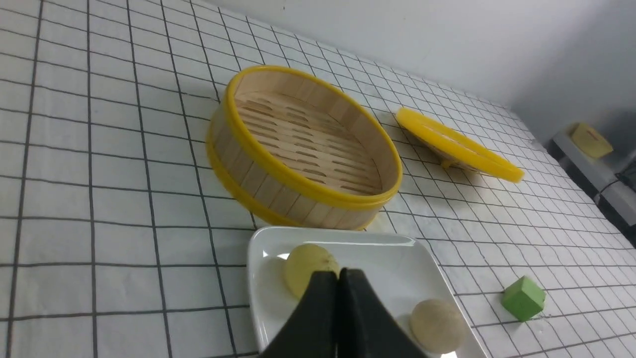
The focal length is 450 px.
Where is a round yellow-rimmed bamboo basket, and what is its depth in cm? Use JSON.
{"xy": [303, 155], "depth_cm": 52.2}
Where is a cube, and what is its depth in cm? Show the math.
Position in the image: (524, 295)
Opposite edges: (510, 313), (537, 285)
Span in the image = √((537 − 510)² + (313 − 285)²) = 39 px
Actual span ≈ 4.8 cm
Depth = focal length × actual span / span in the image = 450 × 4.8 / 39 = 55.4 cm
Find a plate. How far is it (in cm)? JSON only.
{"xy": [396, 262], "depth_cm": 50.2}
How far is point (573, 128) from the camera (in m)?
1.31
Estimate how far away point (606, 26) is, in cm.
108.1
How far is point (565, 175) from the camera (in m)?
1.09
